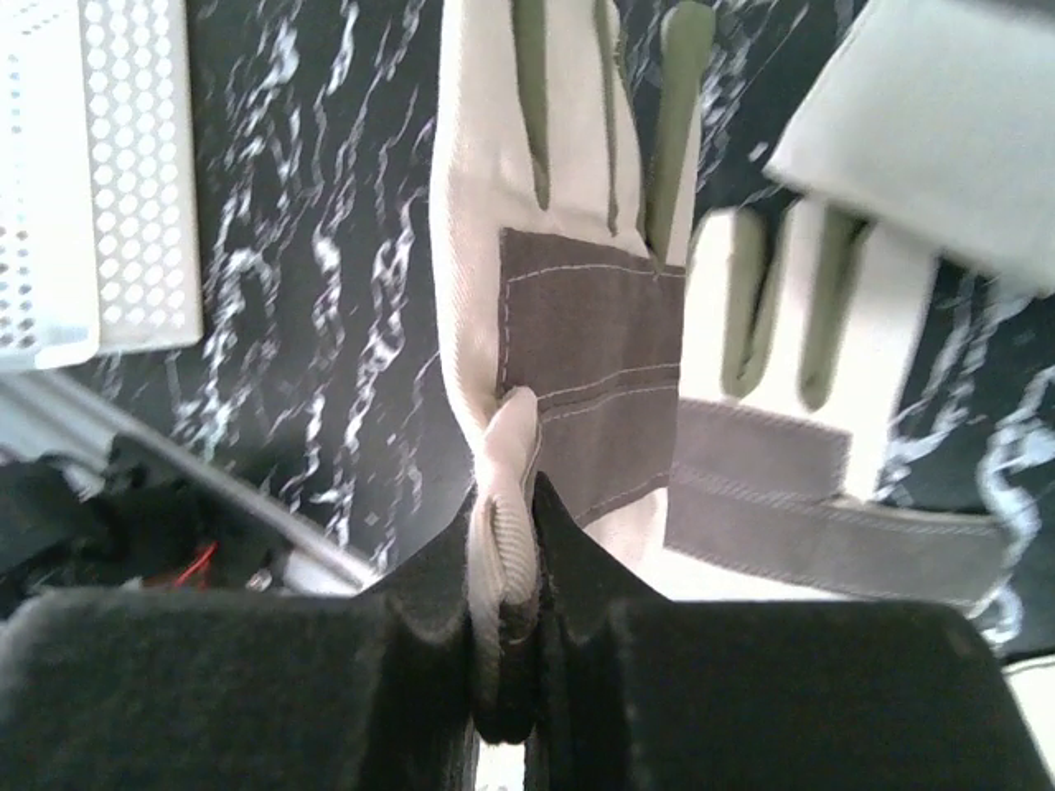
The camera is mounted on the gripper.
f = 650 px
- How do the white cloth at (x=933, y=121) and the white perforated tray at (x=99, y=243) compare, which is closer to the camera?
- The white cloth.
